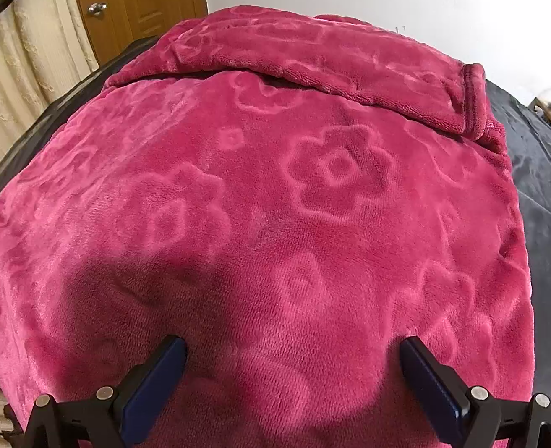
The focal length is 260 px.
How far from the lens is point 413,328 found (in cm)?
11.6

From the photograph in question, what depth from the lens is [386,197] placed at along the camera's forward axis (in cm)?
15.8

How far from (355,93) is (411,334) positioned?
219mm

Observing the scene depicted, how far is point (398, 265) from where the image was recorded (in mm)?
133

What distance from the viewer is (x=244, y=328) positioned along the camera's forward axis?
116 millimetres

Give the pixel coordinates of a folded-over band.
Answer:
(330, 73)

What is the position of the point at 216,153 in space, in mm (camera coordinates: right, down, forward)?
(-44, -54, 188)

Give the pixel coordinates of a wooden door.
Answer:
[142,1]

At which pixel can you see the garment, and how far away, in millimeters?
[272, 220], 152 millimeters

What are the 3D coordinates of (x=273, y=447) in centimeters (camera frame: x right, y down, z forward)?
(-0.3, 10.1, 8.6)

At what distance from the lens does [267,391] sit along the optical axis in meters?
0.100

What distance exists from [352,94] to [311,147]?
9.8 centimetres

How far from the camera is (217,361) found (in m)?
0.111

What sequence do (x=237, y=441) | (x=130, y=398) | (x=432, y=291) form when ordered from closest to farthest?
1. (x=130, y=398)
2. (x=237, y=441)
3. (x=432, y=291)

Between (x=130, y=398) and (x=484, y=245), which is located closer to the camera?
(x=130, y=398)

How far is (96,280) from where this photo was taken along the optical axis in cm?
13.4

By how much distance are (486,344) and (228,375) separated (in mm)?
149

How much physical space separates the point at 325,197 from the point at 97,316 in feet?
0.516

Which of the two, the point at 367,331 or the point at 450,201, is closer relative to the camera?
the point at 367,331

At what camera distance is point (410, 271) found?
13.1 centimetres
